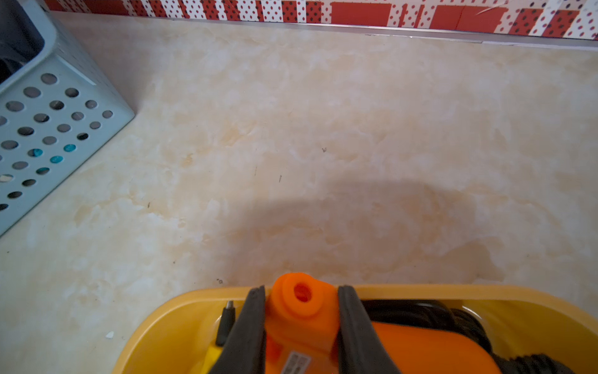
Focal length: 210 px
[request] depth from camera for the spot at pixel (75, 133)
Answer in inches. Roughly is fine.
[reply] I'd estimate 8 in.
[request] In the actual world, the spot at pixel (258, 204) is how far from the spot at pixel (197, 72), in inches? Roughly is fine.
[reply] Estimated: 6 in.
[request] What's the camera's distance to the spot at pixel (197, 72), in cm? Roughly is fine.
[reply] I'd estimate 24 cm.
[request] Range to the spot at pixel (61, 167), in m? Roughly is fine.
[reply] The spot at pixel (61, 167) sits about 0.21 m away.
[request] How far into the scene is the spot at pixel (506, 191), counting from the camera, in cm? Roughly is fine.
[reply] Maybe 17 cm.
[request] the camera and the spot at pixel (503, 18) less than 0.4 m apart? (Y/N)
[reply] Y.
